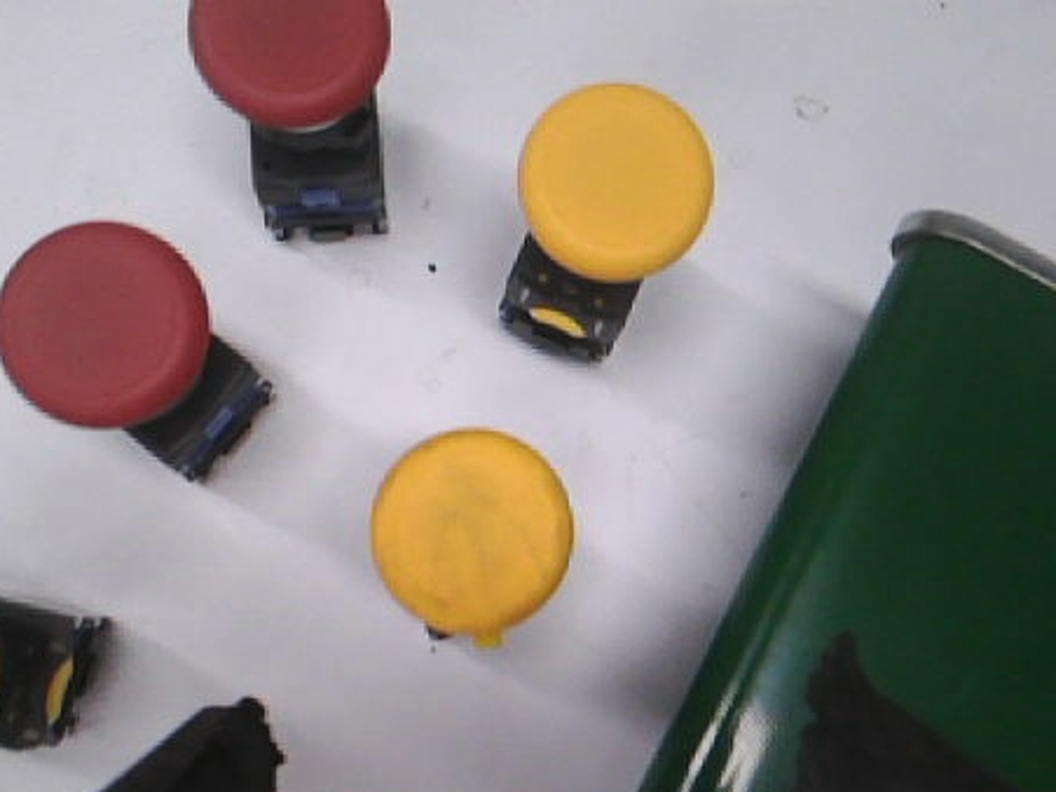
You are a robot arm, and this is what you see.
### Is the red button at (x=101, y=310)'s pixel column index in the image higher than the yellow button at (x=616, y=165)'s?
no

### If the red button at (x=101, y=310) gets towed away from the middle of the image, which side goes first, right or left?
left

